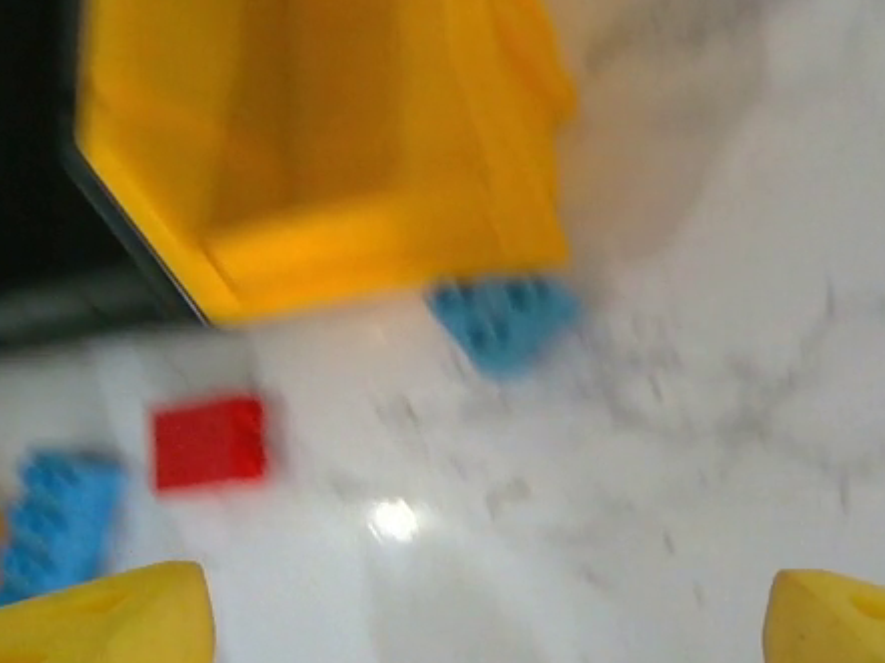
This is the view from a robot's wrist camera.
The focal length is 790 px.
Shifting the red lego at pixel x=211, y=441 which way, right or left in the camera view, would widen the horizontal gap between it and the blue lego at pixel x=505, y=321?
Left
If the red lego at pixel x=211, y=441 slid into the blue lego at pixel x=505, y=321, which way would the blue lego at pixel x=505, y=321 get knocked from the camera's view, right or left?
Right
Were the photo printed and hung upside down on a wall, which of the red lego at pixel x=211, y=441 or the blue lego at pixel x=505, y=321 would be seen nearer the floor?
The blue lego
